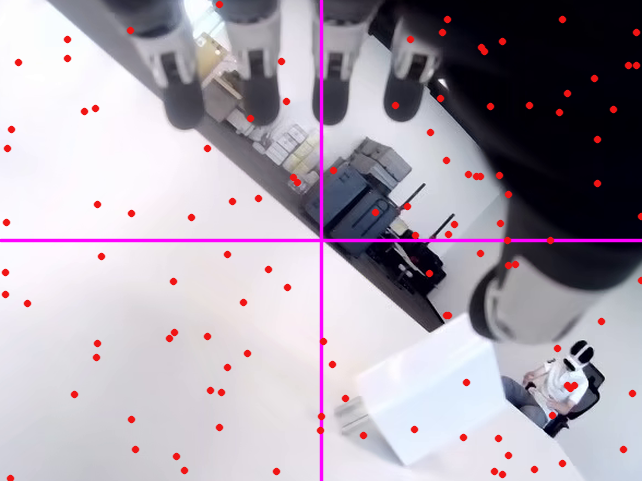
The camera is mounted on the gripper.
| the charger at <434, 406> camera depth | 18.6 cm |
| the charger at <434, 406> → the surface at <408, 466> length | 5.6 cm |
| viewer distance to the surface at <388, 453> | 21.3 cm |
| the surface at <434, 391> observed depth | 18.2 cm |
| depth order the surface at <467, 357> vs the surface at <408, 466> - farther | The surface at <408, 466> |
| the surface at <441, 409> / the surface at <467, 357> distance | 3.0 cm |
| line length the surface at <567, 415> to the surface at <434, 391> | 319.5 cm |
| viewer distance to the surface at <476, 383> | 18.8 cm |
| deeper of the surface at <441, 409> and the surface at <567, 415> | The surface at <567, 415> |
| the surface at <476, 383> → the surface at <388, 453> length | 6.3 cm |
